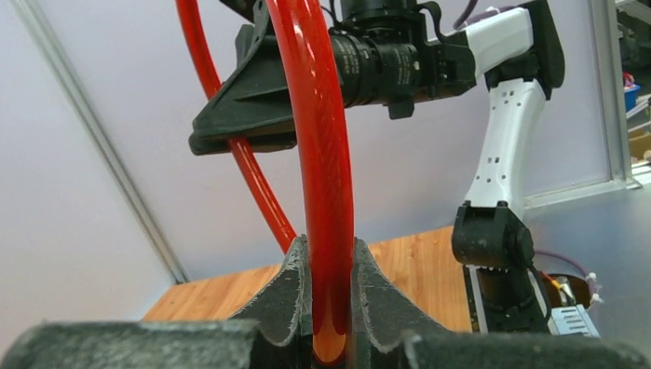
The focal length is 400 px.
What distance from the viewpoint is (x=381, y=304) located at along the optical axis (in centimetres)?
8.7

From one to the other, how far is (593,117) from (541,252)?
0.285m

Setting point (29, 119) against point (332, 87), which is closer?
point (332, 87)

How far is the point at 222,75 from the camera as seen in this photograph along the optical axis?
0.826 m

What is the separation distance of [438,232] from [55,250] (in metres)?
0.744

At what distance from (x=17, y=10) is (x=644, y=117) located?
2.729 metres

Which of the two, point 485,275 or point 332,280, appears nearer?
point 332,280

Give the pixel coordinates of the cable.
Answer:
(318, 139)

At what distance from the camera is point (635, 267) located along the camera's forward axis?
1.677ft

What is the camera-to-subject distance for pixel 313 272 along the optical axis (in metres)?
0.108

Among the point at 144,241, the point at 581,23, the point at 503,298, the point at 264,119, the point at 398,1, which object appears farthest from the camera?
the point at 144,241

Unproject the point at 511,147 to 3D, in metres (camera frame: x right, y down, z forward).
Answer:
(0.238, -0.047, 0.506)

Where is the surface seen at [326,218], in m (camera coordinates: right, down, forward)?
(0.000, 0.009, 0.103)

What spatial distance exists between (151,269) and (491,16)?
897 mm

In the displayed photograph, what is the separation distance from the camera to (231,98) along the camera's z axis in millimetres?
260

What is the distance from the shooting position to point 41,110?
838 millimetres

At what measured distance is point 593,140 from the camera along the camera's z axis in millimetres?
716

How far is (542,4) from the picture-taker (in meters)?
0.502
